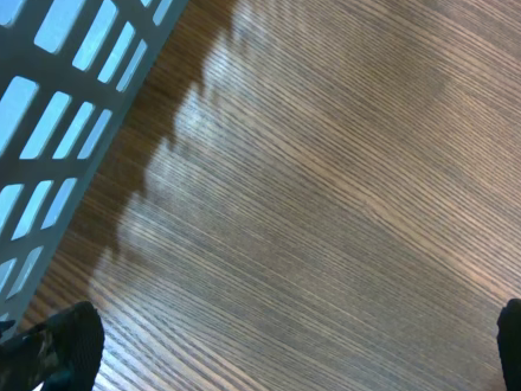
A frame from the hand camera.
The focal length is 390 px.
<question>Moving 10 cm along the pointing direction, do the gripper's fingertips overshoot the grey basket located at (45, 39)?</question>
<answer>Yes</answer>
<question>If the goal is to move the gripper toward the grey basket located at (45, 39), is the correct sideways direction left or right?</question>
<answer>Left</answer>
